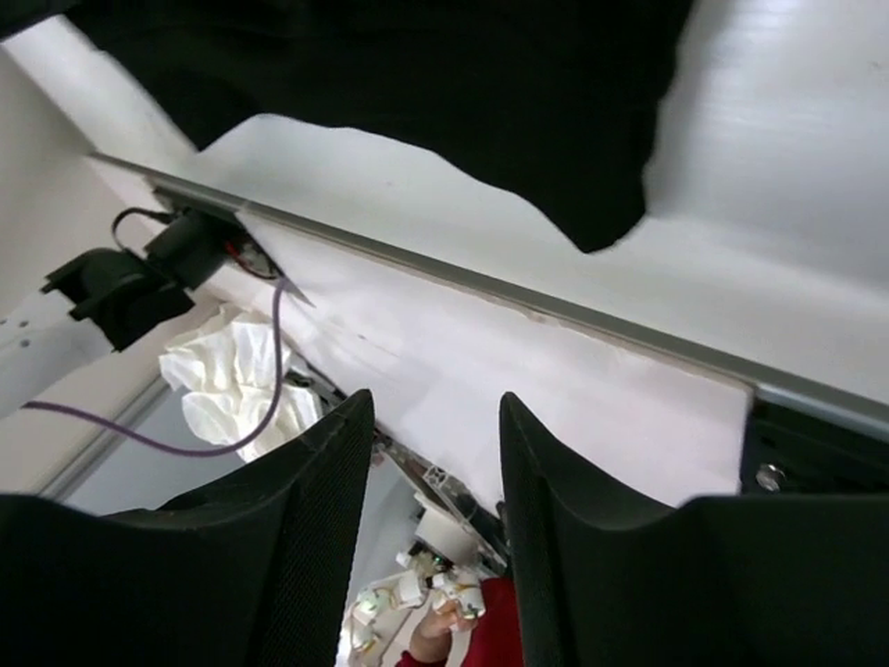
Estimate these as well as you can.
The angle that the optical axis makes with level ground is 20°.
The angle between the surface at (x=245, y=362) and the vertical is 48°.
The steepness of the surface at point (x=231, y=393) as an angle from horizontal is 77°.
